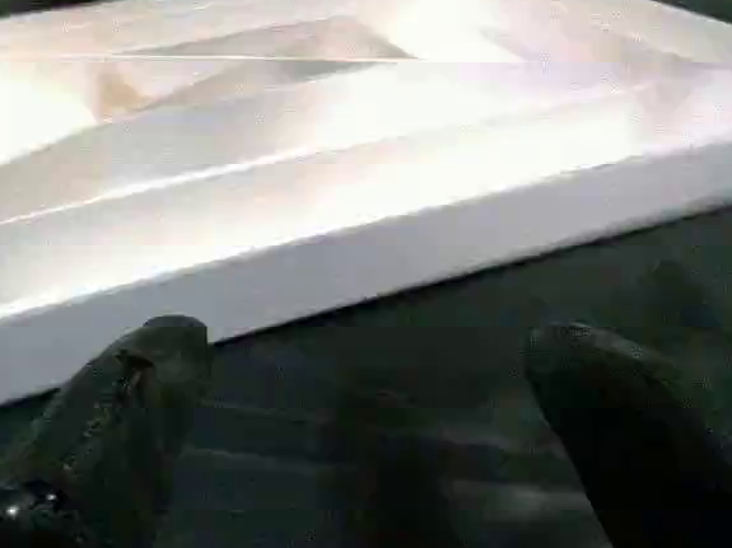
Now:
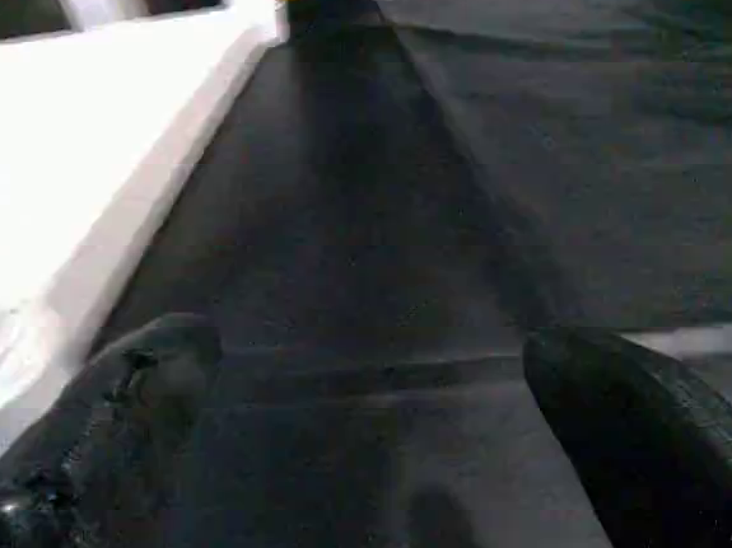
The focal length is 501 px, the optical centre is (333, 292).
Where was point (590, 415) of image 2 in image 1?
on the gripper
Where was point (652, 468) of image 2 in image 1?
on the gripper
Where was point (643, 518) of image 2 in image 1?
on the gripper
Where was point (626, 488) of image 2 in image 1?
on the gripper
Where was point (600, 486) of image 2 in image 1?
on the gripper
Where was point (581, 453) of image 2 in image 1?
on the gripper
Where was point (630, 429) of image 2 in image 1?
on the gripper
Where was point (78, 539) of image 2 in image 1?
on the gripper
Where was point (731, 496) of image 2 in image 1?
on the gripper
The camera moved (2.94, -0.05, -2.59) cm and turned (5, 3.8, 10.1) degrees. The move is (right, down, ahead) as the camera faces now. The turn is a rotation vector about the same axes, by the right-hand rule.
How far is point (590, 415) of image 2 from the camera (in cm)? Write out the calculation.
Match in image 1: it moves with the camera, so can't triangulate
Estimated depth: about 7.0 cm
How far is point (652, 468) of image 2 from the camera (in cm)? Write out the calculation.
Match in image 1: it moves with the camera, so can't triangulate
Estimated depth: about 5.9 cm
